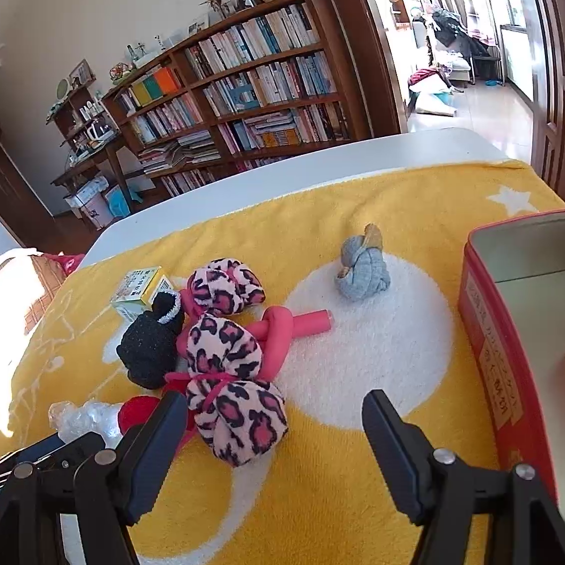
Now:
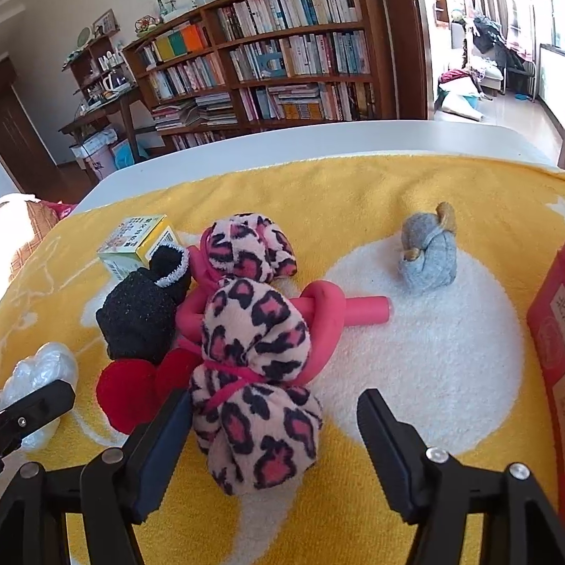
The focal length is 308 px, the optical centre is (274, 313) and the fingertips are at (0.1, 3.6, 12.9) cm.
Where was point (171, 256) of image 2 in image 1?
[167, 299]
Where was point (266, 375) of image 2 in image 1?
[238, 375]
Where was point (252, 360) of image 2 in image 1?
[227, 366]
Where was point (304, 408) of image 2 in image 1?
[269, 391]
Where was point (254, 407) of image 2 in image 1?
[237, 393]
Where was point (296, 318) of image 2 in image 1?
[248, 335]
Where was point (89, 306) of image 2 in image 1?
[108, 345]
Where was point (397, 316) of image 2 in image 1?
[342, 322]
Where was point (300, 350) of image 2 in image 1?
[256, 354]
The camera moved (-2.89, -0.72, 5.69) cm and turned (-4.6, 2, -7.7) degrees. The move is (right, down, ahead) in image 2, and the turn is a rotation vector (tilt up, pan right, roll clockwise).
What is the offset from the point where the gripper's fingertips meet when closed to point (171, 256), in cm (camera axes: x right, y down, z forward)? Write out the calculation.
Same point in image 1: (167, 299)
Lens distortion: small
Corrected for the turn = (167, 299) rotated by (4.6, -2, 7.7) degrees = (158, 258)
Parallax in x = 158 - 171 = -13 px
Pixels from centre = 158 - 274 = -116 px
Depth = (focal length * move right - pixels from centre * move ahead) / parallax = (308 * (-2.89) - (-116) * 5.69) / (-13) = (-890.12 - (-660.04)) / (-13) = -230.08 / (-13) = 17.7 cm
Right of the camera ~ -6.2 cm
Down from the camera ~ -3.5 cm
Offset = (right, down, depth) - fingertips = (-6.2, -3.5, 17.7) - (0.1, 3.6, 12.9) = (-6.3, -7.1, 4.8) cm
Between the fingers? no
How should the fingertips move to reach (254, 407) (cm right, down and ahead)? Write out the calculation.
Same point in image 1: (237, 393)
Lens distortion: small
Corrected for the turn = (237, 393) rotated by (4.6, -2, 7.7) degrees = (218, 361)
Parallax in y = 361 - 407 = -46 px
Pixels from centre = 361 - 313 = 48 px
Depth = (focal length * move down - pixels from centre * move ahead) / parallax = (308 * (-0.72) - 48 * 5.69) / (-46) = (-221.76 - 273.12) / (-46) = -494.88 / (-46) = 10.8 cm
Right of the camera = (x - centre x) * depth / focal length = (254 - 274) * 10.8 / 308 = -0.7 cm
Down from the camera = (y - centre y) * depth / focal length = (407 - 313) * 10.8 / 308 = 3.3 cm
Offset = (right, down, depth) - fingertips = (-0.7, 3.3, 10.8) - (0.1, 3.6, 12.9) = (-0.8, -0.3, -2.1) cm
Between the fingers? yes
